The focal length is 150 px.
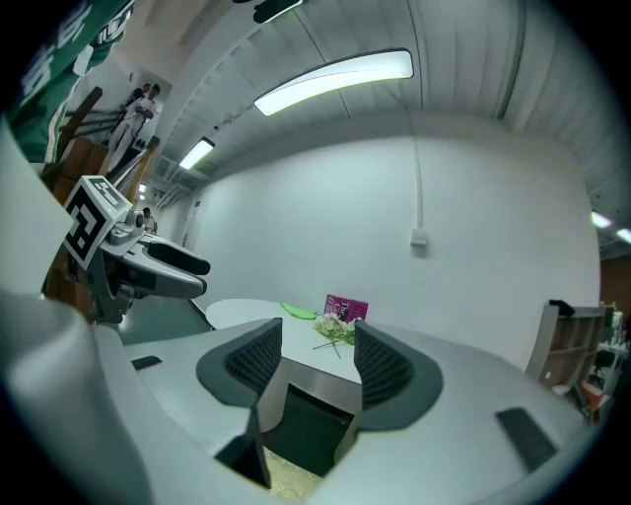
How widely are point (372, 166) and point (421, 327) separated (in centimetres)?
106.0

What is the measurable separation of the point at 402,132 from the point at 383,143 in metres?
0.18

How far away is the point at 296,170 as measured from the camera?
1265mm

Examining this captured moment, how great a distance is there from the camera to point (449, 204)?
26.12 inches

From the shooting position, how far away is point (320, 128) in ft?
4.04

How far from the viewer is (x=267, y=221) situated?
1.31 meters

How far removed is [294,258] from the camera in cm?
109.9

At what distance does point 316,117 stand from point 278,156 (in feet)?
1.87

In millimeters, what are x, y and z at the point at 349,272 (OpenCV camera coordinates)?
(197, 124, 889)

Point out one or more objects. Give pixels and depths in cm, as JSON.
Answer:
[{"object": "table", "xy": [306, 331], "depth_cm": 62.4}]

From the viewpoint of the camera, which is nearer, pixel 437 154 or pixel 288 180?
pixel 437 154

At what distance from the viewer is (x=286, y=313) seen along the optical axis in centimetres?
79.6

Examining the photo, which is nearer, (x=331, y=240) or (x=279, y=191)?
(x=331, y=240)

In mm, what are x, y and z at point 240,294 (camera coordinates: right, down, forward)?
(-755, 413, 1337)

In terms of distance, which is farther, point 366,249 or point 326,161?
point 326,161

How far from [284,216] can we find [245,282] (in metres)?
0.73

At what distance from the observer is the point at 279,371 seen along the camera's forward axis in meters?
0.58

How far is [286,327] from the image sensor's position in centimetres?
62.9
